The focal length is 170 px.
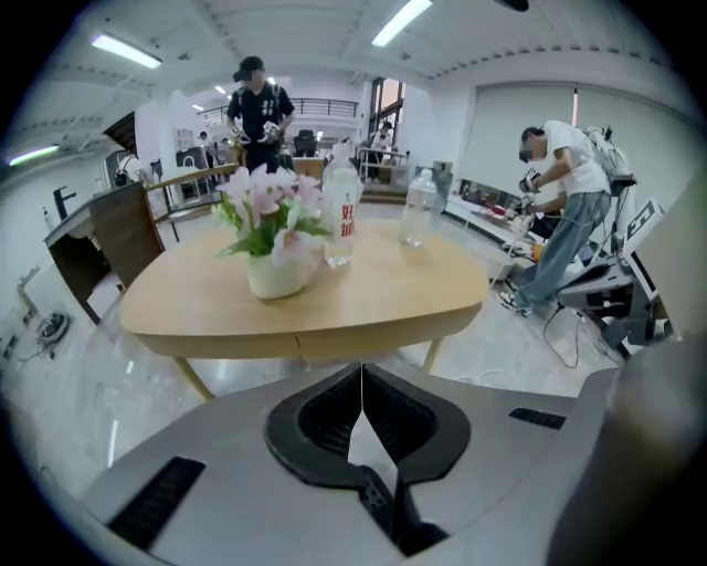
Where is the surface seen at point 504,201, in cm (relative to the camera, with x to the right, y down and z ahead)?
(221.8, -121.6, 191.4)

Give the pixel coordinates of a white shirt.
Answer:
(563,187)

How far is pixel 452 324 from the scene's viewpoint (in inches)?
12.06

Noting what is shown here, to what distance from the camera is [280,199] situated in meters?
0.191

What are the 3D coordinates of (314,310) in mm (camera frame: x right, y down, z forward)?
(-68, 44, 251)

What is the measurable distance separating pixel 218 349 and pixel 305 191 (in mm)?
281

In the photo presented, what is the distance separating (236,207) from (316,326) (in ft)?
0.633

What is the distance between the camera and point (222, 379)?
1.645 ft

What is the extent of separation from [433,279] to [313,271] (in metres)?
0.253

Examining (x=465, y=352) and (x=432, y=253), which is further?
(x=465, y=352)

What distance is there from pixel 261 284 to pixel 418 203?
0.398m

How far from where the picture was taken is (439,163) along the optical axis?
105.64 inches

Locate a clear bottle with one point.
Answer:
(414, 210)

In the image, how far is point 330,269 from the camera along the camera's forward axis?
1.117ft

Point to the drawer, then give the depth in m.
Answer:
[363,334], 0.250 m

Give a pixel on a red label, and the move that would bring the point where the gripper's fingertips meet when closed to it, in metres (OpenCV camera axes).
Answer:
[346,228], offset (-0.030, -0.152, 0.188)

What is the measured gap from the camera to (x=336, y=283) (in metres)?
0.306

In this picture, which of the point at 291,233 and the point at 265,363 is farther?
the point at 265,363

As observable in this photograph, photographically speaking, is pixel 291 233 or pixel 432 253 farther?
pixel 432 253

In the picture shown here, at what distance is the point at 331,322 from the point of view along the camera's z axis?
236 mm

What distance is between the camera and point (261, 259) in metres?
0.214
